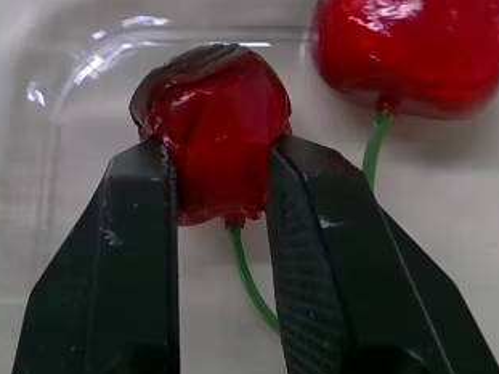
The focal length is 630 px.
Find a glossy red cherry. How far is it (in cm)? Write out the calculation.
Pixel: (215, 105)
Edge pixels: (185, 54), (259, 214)
Apparent size = sqrt((259 - 185)^2 + (214 - 54)^2) = 176 px
Real size ≈ 2.8 cm
Depth = focal length * real size / apparent size = 630 * 2.8 / 176 = 10.0 cm
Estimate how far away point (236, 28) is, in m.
0.12
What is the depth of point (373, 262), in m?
0.07
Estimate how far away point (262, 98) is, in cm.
9.5
